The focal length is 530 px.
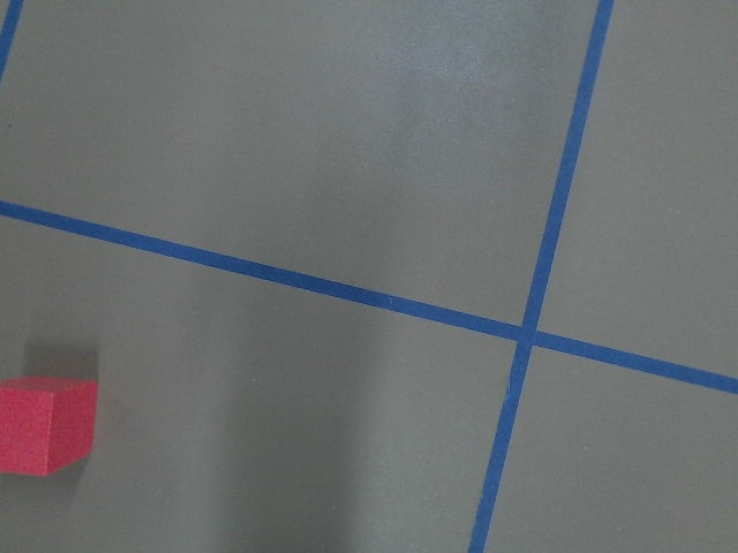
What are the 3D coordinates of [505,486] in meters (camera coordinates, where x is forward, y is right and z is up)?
(0.350, 0.090, -0.140)

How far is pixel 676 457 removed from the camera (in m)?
0.347

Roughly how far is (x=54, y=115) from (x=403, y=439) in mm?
328

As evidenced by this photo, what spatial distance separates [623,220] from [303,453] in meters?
0.263

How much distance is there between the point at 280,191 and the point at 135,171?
4.02 inches

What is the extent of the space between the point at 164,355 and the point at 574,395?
27.6cm

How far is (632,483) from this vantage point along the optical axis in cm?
34.7

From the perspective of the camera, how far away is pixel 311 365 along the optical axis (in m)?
0.357

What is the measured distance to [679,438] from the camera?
0.347 m

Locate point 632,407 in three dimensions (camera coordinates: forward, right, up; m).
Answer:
(0.349, 0.173, -0.087)

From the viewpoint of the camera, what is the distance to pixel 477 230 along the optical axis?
35.6 centimetres

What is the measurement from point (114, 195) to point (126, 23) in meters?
0.121

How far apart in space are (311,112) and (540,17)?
0.168 m

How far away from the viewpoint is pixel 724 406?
0.347 m

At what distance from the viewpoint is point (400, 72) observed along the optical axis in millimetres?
362

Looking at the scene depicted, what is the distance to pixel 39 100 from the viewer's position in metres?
0.371

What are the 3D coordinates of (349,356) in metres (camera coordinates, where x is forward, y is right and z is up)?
(0.357, -0.013, -0.055)

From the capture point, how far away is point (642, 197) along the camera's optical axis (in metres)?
0.353
